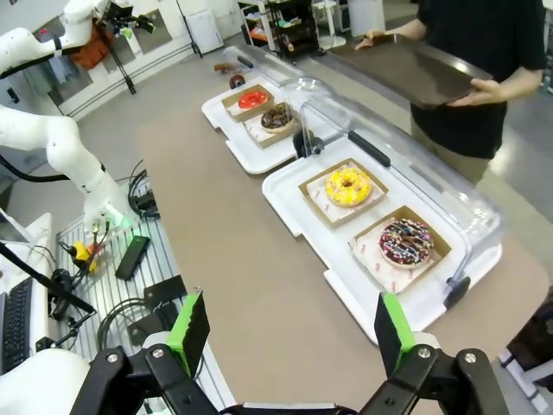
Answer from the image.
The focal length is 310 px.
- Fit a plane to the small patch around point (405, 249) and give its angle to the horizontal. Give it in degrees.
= 2
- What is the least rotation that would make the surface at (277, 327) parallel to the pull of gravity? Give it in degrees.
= 90
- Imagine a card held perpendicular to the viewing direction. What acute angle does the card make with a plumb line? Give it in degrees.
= 49
